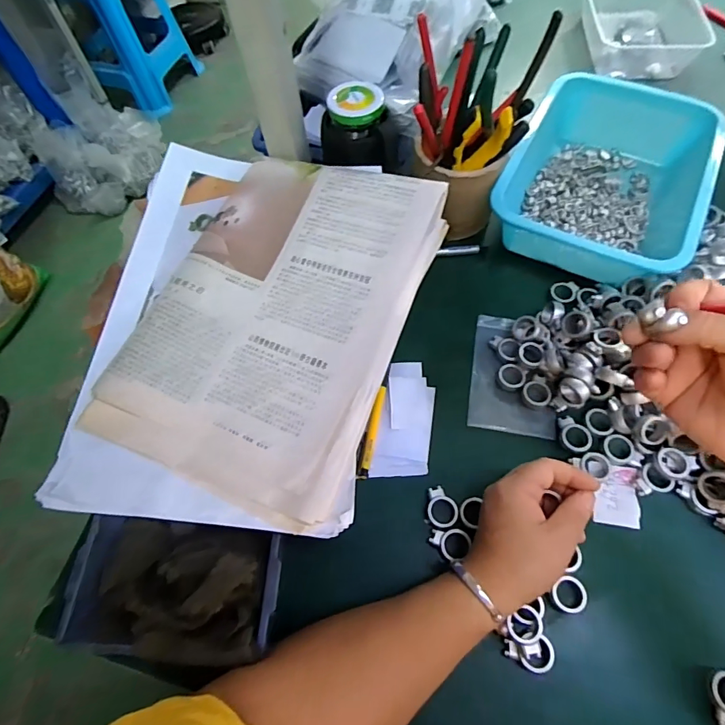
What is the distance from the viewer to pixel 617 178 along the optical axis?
20.98 inches

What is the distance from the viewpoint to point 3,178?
1340mm

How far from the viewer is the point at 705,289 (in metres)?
0.266

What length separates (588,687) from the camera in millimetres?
313

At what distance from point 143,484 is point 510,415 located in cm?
31.9

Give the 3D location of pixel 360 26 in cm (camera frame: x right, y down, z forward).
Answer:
(-0.2, -35.1, 45.2)

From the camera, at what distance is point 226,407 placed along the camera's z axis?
1.051 ft

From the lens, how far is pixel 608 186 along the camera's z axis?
526 mm

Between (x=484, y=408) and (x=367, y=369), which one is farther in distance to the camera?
(x=484, y=408)

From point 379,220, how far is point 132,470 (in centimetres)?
26.8

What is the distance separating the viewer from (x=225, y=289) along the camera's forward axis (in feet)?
1.171

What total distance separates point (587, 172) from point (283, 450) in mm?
508

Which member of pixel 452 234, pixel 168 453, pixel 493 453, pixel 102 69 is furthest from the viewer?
pixel 102 69

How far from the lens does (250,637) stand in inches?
11.73

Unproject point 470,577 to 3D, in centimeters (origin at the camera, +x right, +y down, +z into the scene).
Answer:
(7.4, 14.8, 29.7)

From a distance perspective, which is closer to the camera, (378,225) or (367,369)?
(367,369)

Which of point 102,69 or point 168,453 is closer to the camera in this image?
point 168,453

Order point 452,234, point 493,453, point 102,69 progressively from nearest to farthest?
1. point 493,453
2. point 452,234
3. point 102,69

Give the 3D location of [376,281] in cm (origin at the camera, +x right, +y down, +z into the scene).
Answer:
(1.0, -6.3, 33.6)

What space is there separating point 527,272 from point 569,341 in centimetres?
10.3

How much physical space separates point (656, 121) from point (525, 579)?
548 mm

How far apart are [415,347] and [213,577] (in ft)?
0.890

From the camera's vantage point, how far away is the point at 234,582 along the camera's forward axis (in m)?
0.309
